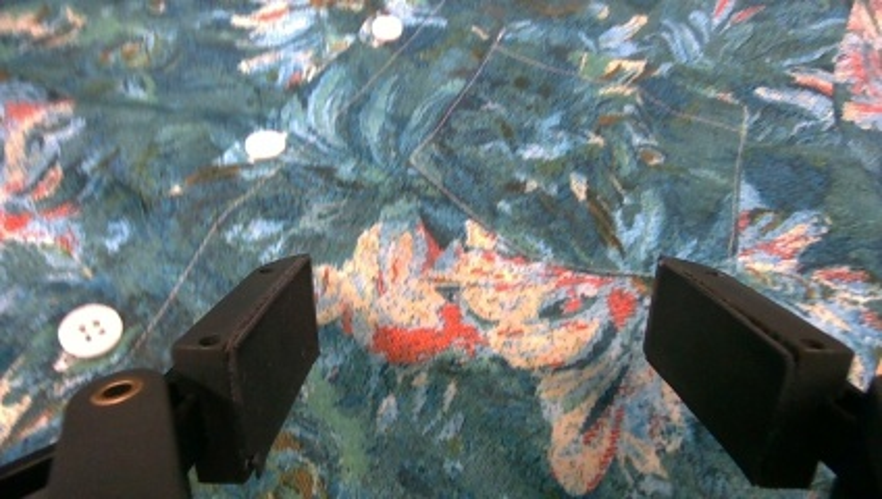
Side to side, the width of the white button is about 17 mm.
